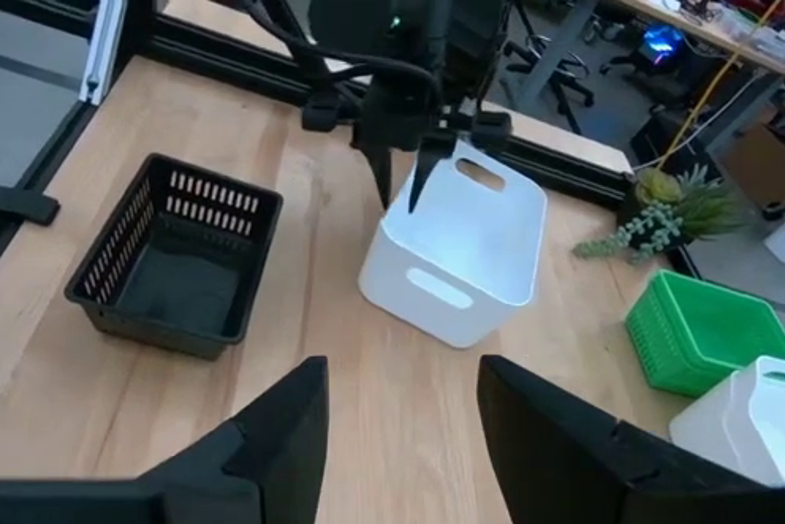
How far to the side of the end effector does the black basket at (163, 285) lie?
0.161m to the left
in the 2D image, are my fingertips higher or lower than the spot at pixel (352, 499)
Higher
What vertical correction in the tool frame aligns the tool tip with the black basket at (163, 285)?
0.083m down
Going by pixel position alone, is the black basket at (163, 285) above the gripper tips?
Yes
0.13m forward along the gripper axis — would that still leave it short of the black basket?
Yes
